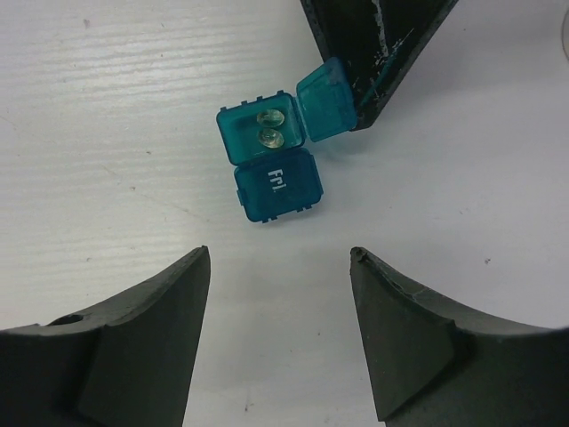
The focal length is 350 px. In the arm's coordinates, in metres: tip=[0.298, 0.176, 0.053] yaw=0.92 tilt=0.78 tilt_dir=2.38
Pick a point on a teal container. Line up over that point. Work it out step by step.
Teal container: pixel (240, 136)
Where the gripper would land: (271, 235)
Offset right in the image ≈ -0.017 m
Offset up in the image ≈ 0.051 m
Image right, in the arm's axes = (cos(yaw), sin(yaw)) = (cos(0.92), sin(0.92)) = (0.606, 0.796)
Image up, in the arm's axes = (-sin(yaw), cos(yaw)) = (-0.796, 0.606)
Move = offset right × image right + offset up × image up = -0.017 × (0.606, 0.796) + 0.051 × (-0.796, 0.606) = (-0.051, 0.017) m
New position = tip + move = (0.298, 0.176) + (-0.051, 0.017) = (0.247, 0.193) m
Length of the move = √((-0.051)² + 0.017²) = 0.054 m
Lined up before moving (within 0.02 m)? 0.054 ≥ 0.02, so no
